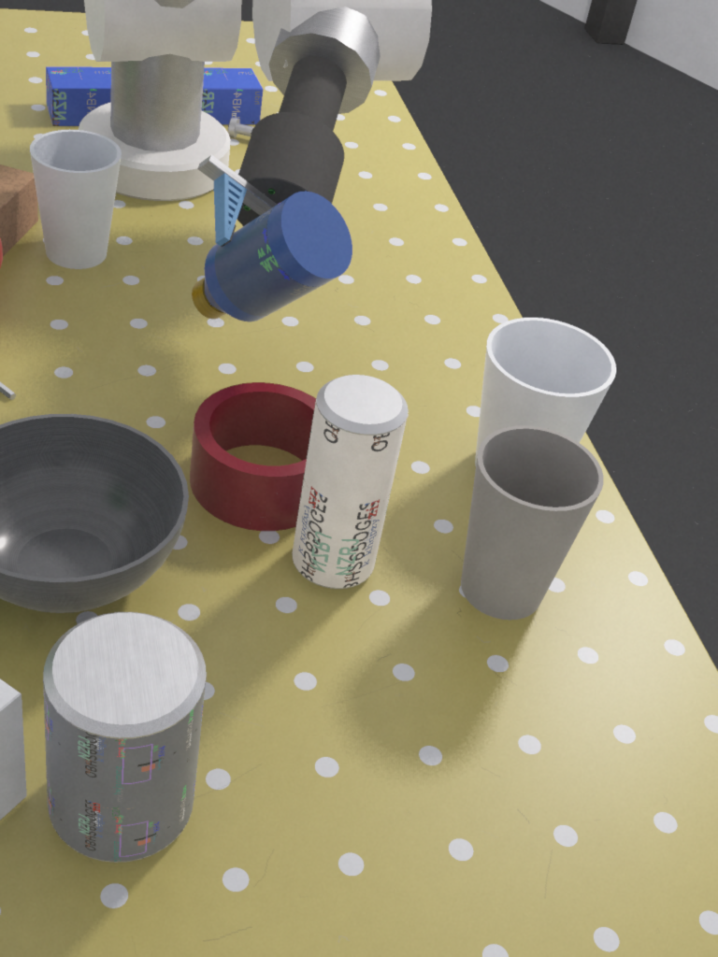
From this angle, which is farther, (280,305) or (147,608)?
(280,305)

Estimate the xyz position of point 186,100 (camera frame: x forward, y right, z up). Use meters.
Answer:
(1.076, -0.149, 0.327)

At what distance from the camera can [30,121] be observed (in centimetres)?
117.6

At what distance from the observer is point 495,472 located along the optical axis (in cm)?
77.0

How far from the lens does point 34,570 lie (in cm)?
75.1

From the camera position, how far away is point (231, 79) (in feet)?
3.994

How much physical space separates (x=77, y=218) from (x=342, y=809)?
529 mm

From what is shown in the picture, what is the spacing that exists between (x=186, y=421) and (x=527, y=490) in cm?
25.2

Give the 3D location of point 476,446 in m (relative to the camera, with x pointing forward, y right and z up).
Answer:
(0.908, 0.086, 0.024)

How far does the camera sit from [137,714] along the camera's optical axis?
1.819ft

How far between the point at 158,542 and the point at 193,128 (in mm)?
493

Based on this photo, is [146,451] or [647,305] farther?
[647,305]

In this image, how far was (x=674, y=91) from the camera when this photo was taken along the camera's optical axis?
3424 mm

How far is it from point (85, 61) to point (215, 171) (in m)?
0.534

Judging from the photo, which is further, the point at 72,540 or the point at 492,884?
the point at 72,540

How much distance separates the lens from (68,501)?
78.8 cm

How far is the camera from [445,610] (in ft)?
2.562

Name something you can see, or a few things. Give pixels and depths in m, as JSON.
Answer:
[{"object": "can", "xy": [348, 479], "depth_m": 0.716}, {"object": "bowl", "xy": [83, 510], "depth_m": 0.789}]
